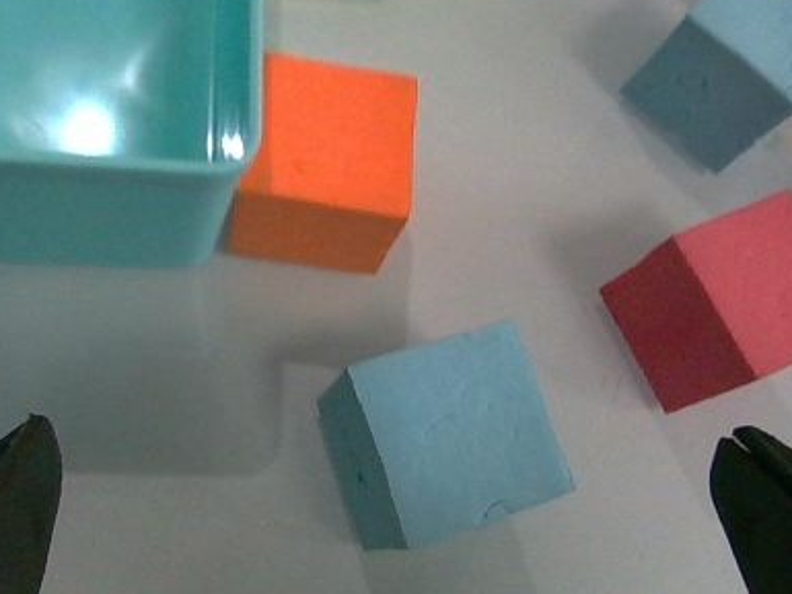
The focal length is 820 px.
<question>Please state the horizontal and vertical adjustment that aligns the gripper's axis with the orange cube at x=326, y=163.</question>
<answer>left: 1mm; down: 40mm</answer>
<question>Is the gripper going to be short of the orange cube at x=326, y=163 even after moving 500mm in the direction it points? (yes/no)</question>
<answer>no</answer>
